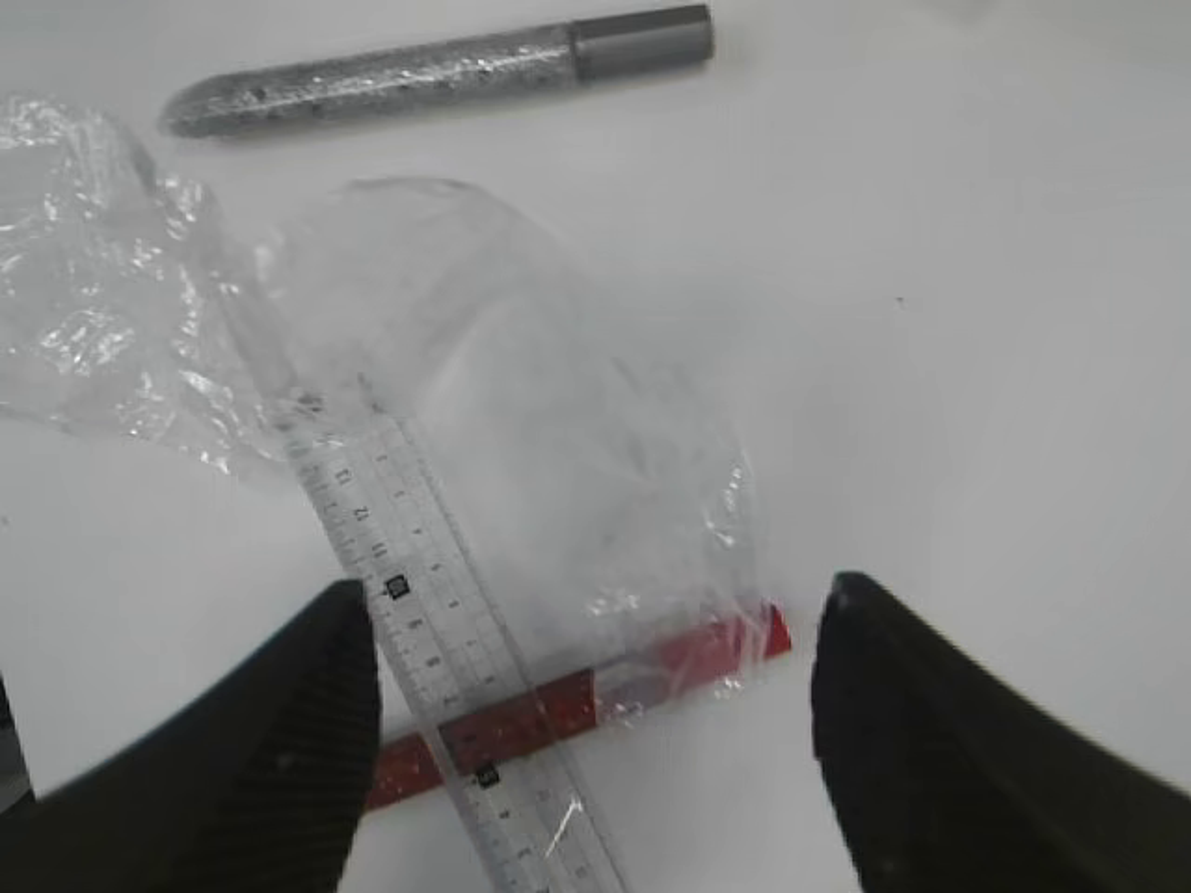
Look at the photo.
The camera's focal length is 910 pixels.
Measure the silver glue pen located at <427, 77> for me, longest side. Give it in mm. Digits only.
137
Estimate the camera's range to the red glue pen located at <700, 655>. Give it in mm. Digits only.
235
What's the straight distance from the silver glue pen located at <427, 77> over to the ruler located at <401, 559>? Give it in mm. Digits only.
117
